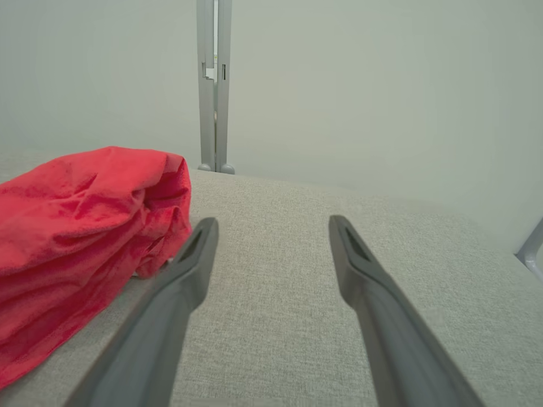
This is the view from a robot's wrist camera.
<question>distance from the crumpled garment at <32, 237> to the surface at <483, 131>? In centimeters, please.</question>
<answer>87.3</answer>
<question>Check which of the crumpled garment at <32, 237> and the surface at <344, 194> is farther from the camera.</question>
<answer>surface at <344, 194></answer>
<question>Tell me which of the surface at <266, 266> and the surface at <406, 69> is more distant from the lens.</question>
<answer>surface at <406, 69></answer>
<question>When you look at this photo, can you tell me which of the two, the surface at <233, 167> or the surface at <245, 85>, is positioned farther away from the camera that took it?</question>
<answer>surface at <233, 167></answer>
